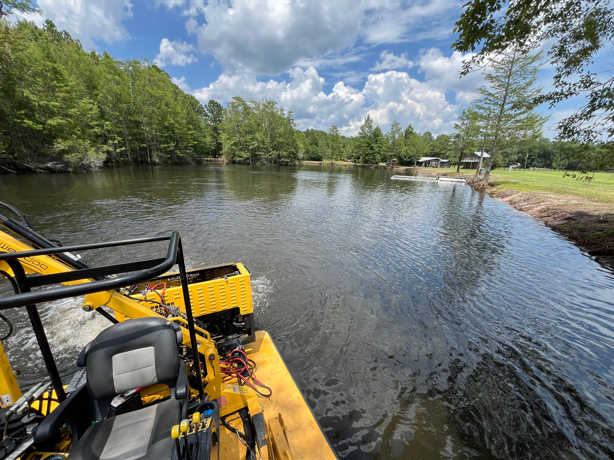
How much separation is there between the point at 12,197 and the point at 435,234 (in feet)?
83.1

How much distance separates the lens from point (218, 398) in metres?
2.84

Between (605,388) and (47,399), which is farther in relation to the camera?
(605,388)

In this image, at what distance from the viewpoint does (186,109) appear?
58281 millimetres

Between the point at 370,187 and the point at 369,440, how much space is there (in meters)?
28.4

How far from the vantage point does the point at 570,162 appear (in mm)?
10141

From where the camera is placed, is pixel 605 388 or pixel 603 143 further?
pixel 603 143

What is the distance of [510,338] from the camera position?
5551 millimetres

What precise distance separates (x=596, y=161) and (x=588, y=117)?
65.0 inches

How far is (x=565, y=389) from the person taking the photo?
14.3 feet

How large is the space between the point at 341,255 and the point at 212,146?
74.1 m

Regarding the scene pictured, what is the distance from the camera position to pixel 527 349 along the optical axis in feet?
17.3

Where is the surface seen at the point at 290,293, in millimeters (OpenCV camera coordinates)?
(-478, 1859, 6969)

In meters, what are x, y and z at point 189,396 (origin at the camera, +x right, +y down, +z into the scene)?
(-1.24, 1.76, 2.49)

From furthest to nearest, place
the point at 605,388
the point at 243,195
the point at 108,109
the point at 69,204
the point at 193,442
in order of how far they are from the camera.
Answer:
the point at 108,109 > the point at 243,195 > the point at 69,204 > the point at 605,388 > the point at 193,442

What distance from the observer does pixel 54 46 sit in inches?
1379

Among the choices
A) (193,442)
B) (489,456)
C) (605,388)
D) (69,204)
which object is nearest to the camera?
(193,442)

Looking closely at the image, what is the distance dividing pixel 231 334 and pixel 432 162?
90552 mm

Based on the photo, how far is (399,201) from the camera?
2161 cm

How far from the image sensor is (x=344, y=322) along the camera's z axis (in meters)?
5.89

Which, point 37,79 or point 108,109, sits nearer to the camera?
point 37,79

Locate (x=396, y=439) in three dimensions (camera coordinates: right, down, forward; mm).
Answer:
(1310, 3063, 3453)

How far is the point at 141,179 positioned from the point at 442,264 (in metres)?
29.7
